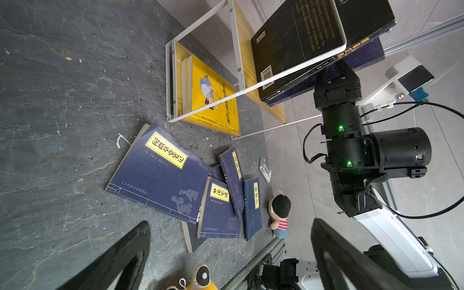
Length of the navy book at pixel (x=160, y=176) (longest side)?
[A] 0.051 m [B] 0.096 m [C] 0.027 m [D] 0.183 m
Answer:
[D]
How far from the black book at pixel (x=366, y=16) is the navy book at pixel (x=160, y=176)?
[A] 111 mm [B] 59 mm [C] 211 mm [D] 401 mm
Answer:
[D]
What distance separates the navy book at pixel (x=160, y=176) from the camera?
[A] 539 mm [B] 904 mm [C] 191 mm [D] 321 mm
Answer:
[D]
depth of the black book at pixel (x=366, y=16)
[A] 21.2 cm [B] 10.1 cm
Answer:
[A]
